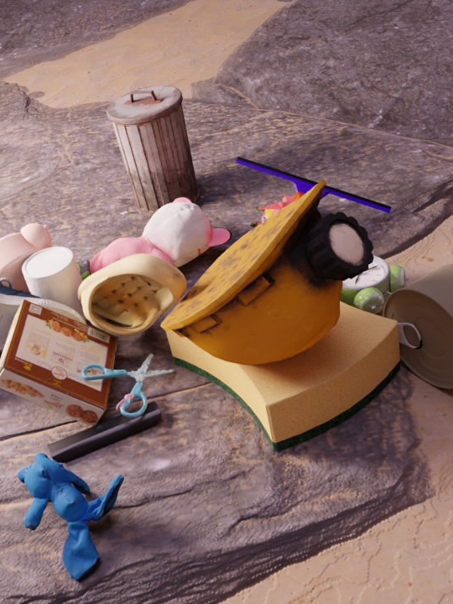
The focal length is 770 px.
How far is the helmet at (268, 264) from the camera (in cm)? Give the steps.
Edges: (210, 355), (350, 217)
Real size parallel to the image plane ≈ 21.8 cm
Apparent size = √((350 − 210)² + (355 − 217)²) = 197 px
Depth = focal length × real size ÷ apparent size = 770 × 21.8 ÷ 197 = 85.2 cm
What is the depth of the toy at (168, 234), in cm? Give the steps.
Edges: (89, 271), (201, 209)
Real size parallel to the image plane ≈ 20.2 cm
Apparent size = √((201 − 89)² + (271 − 209)²) = 128 px
Depth = focal length × real size ÷ apparent size = 770 × 20.2 ÷ 128 = 121.5 cm
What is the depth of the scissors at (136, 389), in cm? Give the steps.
Edges: (85, 365), (145, 412)
Real size parallel to the image plane ≈ 9.9 cm
Apparent size = √((145 − 85)² + (412 − 365)²) = 76 px
Depth = focal length × real size ÷ apparent size = 770 × 9.9 ÷ 76 = 100.3 cm
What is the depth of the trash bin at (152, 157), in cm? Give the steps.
Edges: (140, 88), (171, 202)
Real size parallel to the image plane ≈ 20.6 cm
Apparent size = √((171 − 140)² + (202 − 88)²) = 118 px
Depth = focal length × real size ÷ apparent size = 770 × 20.6 ÷ 118 = 134.4 cm
